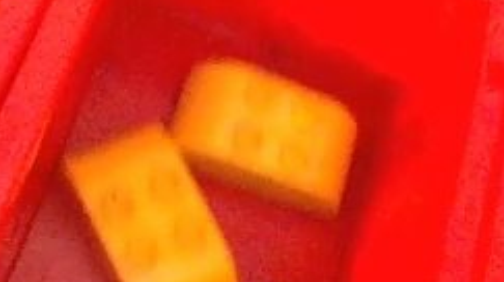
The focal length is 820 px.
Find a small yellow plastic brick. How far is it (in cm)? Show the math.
Location: (264, 133)
Opposite edges: (181, 99), (349, 166)
Span in the image = √((349 − 181)² + (166 − 99)²) = 181 px
Real span ≈ 5.9 cm
Depth = focal length × real span ÷ span in the image = 820 × 5.9 ÷ 181 = 26.7 cm
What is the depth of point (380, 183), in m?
0.27
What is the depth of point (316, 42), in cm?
28.1
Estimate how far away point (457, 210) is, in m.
0.21
